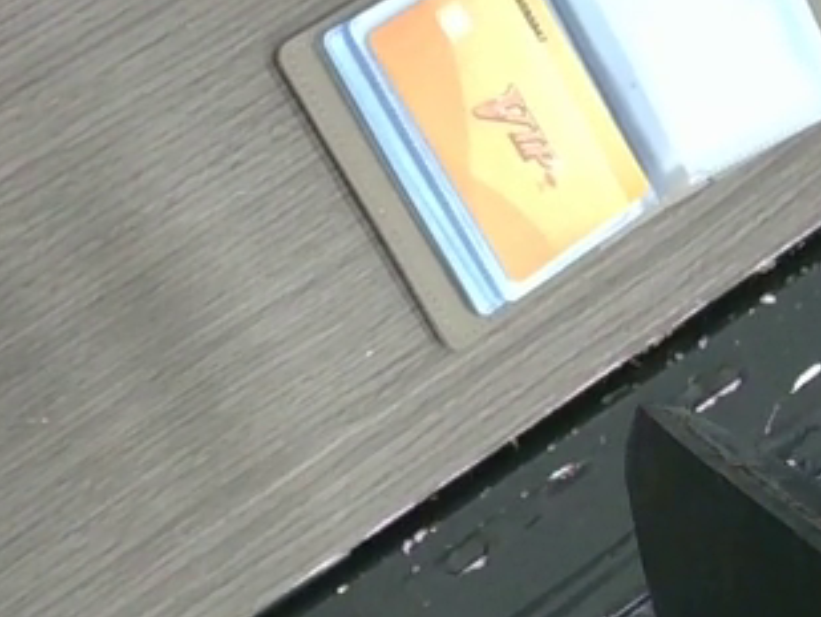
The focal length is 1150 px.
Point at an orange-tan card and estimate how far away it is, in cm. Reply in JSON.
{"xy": [474, 51], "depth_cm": 33.5}
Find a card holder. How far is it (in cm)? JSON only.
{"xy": [607, 49], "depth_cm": 34.6}
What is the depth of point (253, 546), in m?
0.34
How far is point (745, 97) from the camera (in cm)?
33.9
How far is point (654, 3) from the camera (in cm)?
33.9
